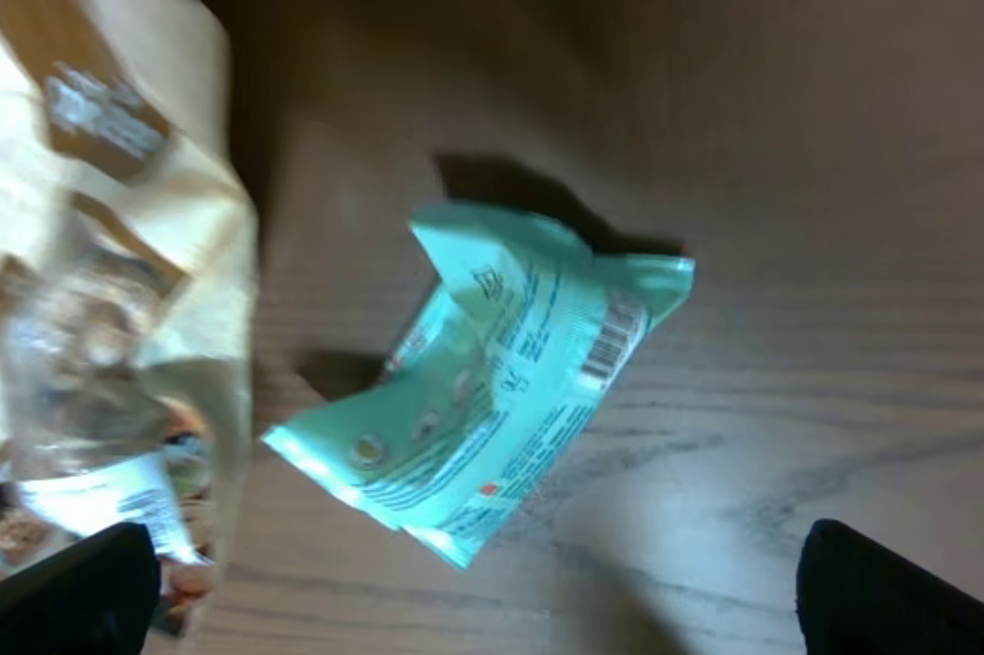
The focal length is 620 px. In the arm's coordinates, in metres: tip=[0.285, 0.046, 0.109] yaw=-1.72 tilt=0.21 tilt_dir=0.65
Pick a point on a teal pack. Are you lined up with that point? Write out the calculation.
Teal pack: at (432, 449)
Going straight down, the gripper lands at: (484, 385)
Offset right in the image ≈ -0.015 m
Offset up in the image ≈ -0.022 m
Image right, in the arm's axes = (cos(yaw), sin(yaw)) = (cos(-1.72), sin(-1.72)) = (-0.149, -0.989)
Image up, in the arm's axes = (-sin(yaw), cos(yaw)) = (0.989, -0.149)
Move = offset right × image right + offset up × image up = -0.015 × (-0.149, -0.989) + (-0.022) × (0.989, -0.149) = (-0.020, 0.018) m
New position = tip + move = (0.285, 0.046) + (-0.020, 0.018) = (0.265, 0.064) m
Length of the move = √((-0.020)² + 0.018²) = 0.027 m
Lined up (within 0.02 m)? 0.027 ≥ 0.02, so no
